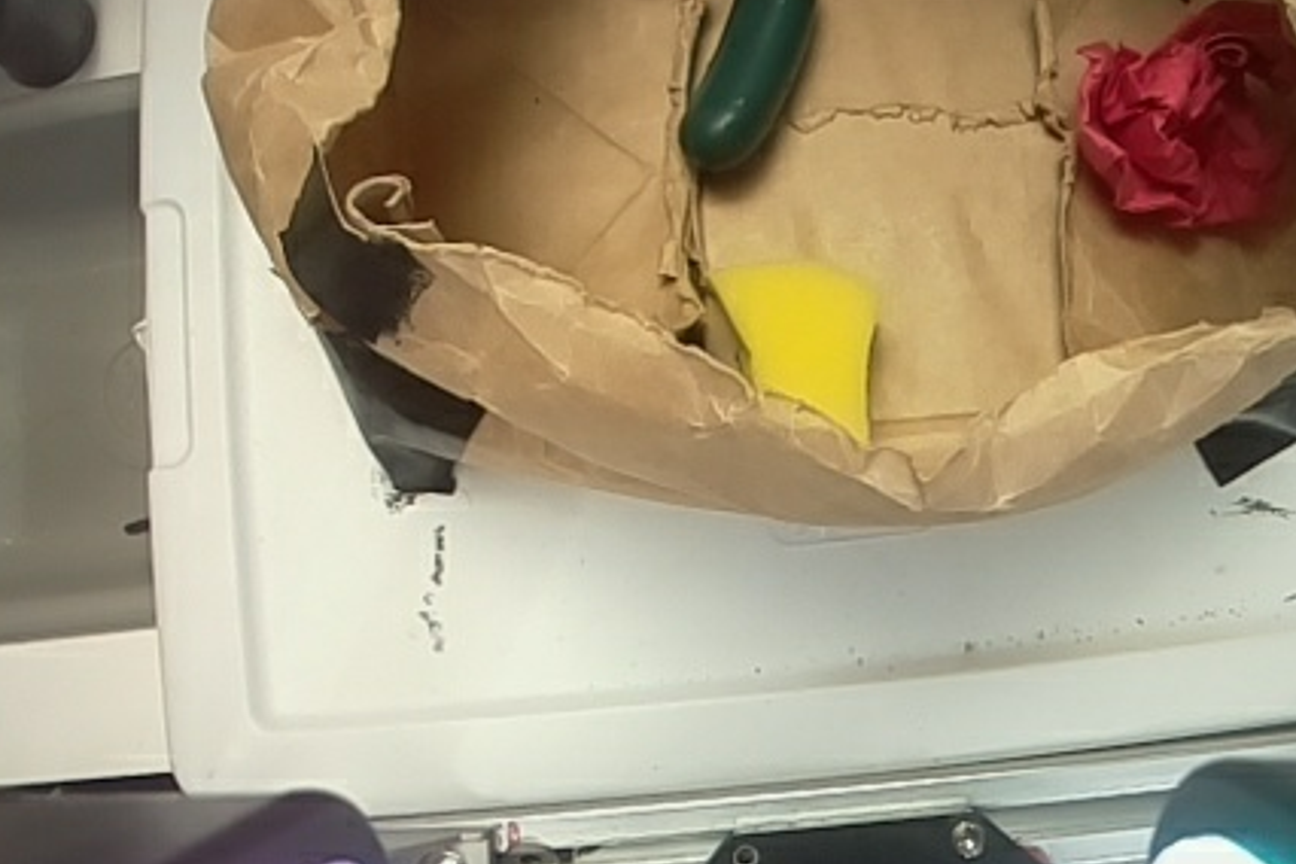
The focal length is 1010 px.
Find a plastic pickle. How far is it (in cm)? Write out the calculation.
Location: (746, 59)
Edge pixels: (718, 46), (799, 81)
Apparent size = sqrt((799 - 718)^2 + (81 - 46)^2) = 88 px
True size: about 2.4 cm
Distance from the camera = focal length * true size / apparent size = 1010 * 2.4 / 88 = 27.5 cm
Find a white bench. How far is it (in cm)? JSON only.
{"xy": [816, 622], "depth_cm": 28.3}
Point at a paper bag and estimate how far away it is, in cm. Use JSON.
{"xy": [576, 369], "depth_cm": 16.6}
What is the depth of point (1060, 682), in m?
0.279
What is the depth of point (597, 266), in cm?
28.6
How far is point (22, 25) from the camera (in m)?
0.296
